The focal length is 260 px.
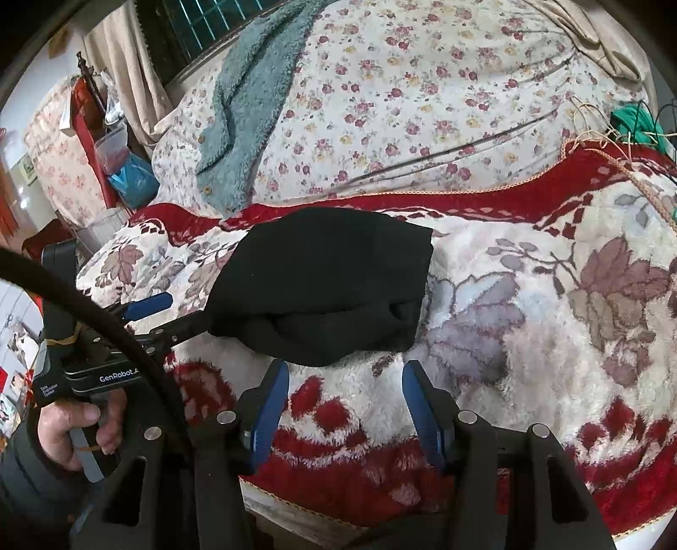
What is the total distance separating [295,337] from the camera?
0.655 feet

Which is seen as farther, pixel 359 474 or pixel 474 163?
pixel 474 163

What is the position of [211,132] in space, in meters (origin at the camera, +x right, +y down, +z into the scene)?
(-0.378, -0.485, 0.577)

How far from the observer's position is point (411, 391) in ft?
0.33

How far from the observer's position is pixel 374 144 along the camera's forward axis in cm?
44.6

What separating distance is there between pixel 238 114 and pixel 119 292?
579 millimetres

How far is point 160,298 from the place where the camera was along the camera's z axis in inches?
9.05

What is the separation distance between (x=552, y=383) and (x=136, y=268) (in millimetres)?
861

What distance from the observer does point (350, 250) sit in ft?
0.71

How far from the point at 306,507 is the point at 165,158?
1.14m

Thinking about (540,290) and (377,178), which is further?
(377,178)

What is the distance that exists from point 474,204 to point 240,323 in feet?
1.28

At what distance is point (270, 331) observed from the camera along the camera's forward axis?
20.9 cm

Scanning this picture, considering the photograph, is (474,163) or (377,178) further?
(377,178)

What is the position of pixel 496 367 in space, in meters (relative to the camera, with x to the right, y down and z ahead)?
(0.118, 0.052, 0.167)

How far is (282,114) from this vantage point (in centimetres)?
50.8

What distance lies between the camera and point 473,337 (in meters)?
0.19

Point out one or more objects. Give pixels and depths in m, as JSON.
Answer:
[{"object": "pants", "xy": [326, 288], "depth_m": 0.203}]
